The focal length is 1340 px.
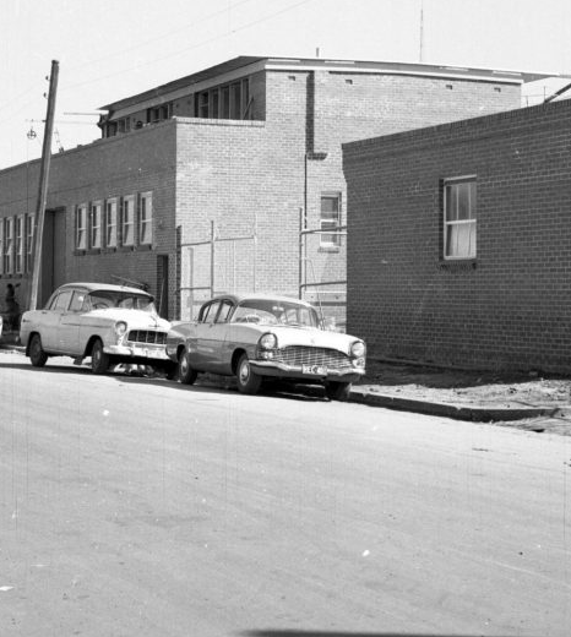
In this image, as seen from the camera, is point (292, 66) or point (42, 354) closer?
point (42, 354)

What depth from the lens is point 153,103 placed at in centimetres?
5074

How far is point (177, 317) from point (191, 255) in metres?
1.87

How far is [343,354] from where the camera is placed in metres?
21.2

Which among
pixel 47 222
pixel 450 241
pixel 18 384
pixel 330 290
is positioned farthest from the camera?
pixel 47 222

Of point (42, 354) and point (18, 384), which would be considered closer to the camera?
point (18, 384)

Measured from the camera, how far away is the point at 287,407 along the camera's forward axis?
19.1 metres

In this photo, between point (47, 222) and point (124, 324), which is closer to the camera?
point (124, 324)

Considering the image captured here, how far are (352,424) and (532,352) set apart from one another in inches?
276

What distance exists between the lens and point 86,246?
4584 centimetres

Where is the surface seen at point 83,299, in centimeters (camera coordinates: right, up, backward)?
(-406, 38, -2691)

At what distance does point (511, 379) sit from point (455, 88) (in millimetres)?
23880

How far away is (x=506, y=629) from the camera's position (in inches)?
249

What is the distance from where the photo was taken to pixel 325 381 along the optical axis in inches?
836

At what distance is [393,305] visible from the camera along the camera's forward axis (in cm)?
2694

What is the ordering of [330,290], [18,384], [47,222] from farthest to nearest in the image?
[47,222], [330,290], [18,384]

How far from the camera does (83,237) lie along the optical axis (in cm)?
4613

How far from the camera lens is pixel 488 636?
6183 millimetres

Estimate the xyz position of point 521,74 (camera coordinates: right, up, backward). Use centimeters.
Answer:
(773, 804, -4465)

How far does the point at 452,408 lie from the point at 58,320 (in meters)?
11.2

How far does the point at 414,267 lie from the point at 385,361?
194 centimetres

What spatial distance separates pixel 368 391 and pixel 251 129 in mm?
19638

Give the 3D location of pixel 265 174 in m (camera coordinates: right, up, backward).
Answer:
(-0.60, 4.25, -39.62)
